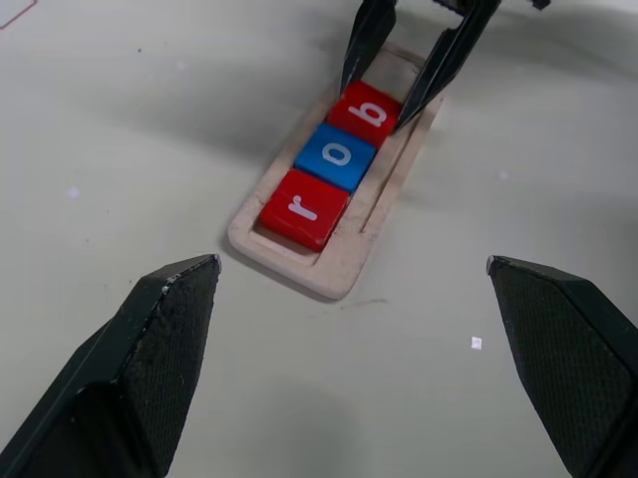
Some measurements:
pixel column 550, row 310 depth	7.6 centimetres
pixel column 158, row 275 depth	7.6 centimetres
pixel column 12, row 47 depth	18.9 centimetres
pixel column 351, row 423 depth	13.4 centimetres
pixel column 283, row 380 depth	13.8 centimetres
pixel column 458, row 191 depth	18.9 centimetres
